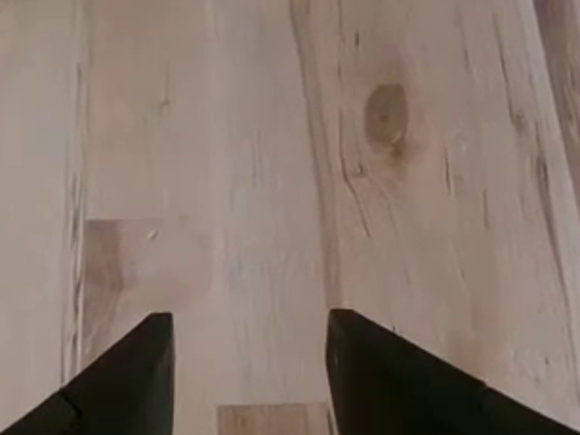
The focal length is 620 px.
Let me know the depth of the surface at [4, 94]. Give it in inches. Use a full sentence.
Along the camera's viewing axis, the surface at [4, 94] is 9 inches out.
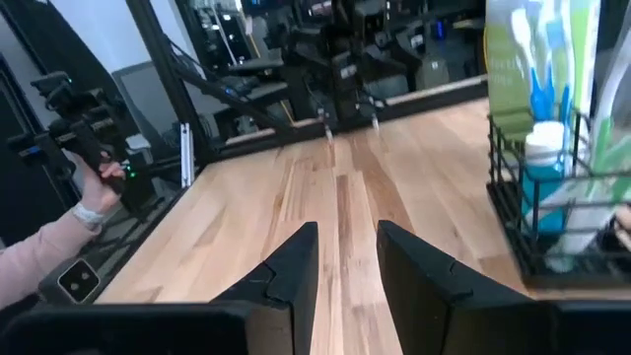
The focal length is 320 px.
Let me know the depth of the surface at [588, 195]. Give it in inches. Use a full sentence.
Along the camera's viewing axis, the surface at [588, 195] is 9 inches out.
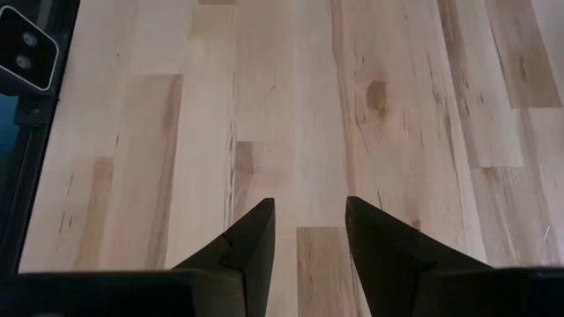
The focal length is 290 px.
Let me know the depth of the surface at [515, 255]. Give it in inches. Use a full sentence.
Along the camera's viewing axis, the surface at [515, 255] is 8 inches out.
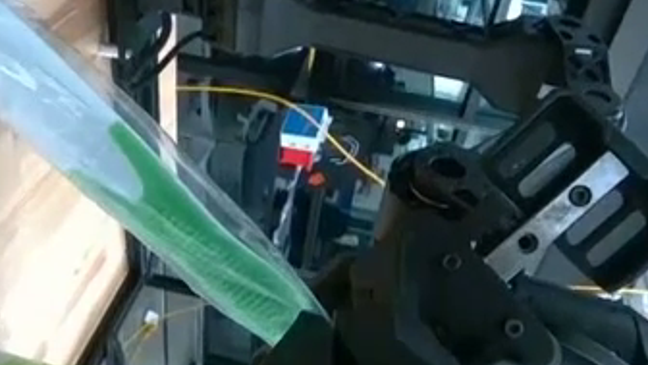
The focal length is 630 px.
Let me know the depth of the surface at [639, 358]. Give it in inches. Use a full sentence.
Along the camera's viewing axis, the surface at [639, 358] is 10 inches out.
